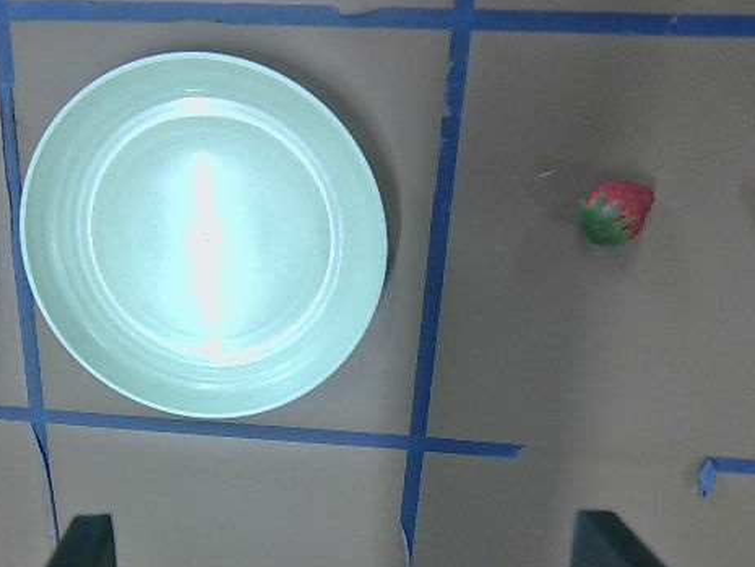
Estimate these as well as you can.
In the end effector's own frame, reaching the plate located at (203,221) takes a move of 6.3 centimeters to the left, 5.2 centimeters up and 27.2 centimeters forward.
In the end effector frame, the vertical misalignment between the approach axis and the red strawberry is 5.9 centimeters up.
For the fingertips to be even with the red strawberry, the arm must advance 23.1 centimeters.
With the gripper as reference, the red strawberry sits to the right.
